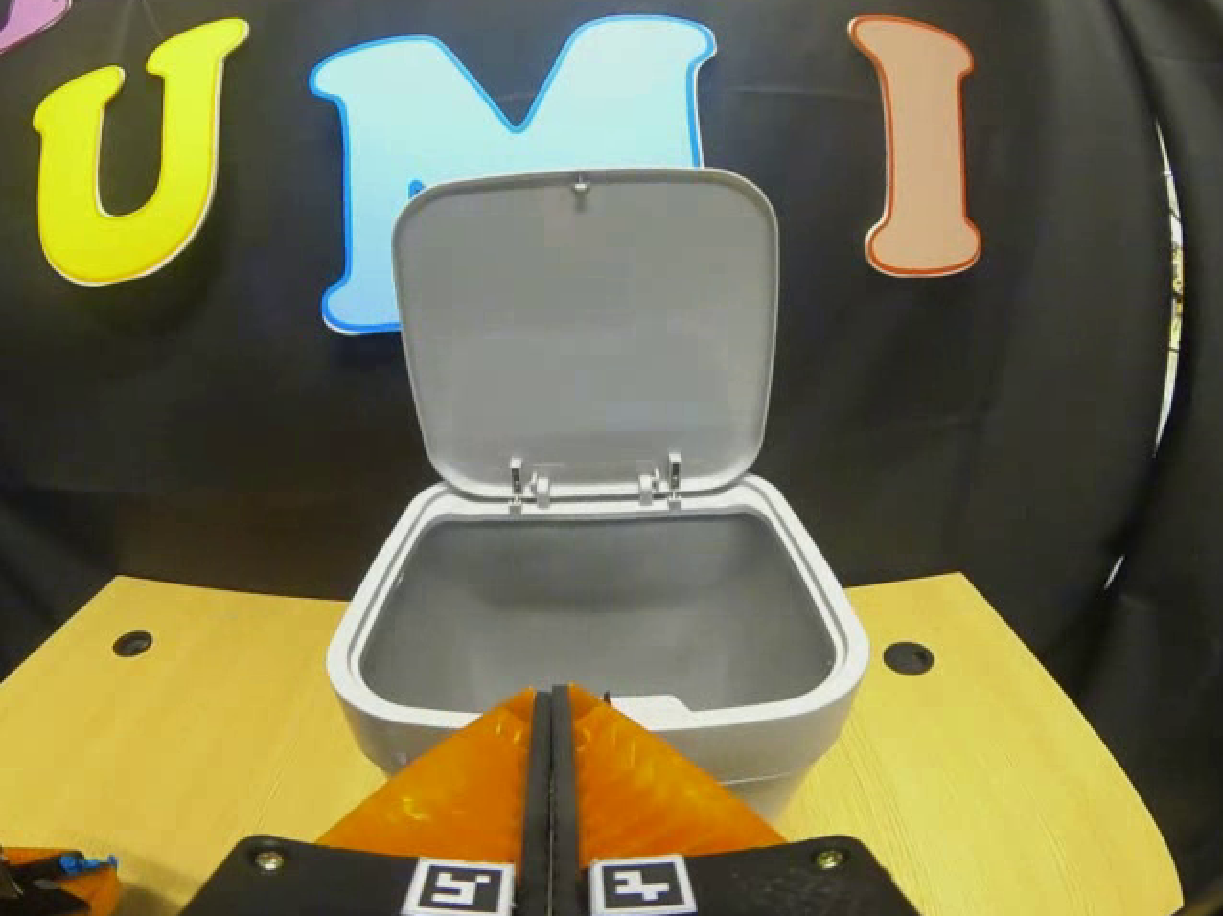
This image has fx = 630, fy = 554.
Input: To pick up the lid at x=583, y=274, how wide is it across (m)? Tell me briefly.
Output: Width-wise, the lid at x=583, y=274 comes in at 0.182 metres.
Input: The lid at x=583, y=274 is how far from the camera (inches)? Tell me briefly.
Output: The lid at x=583, y=274 is at a depth of 10.9 inches.
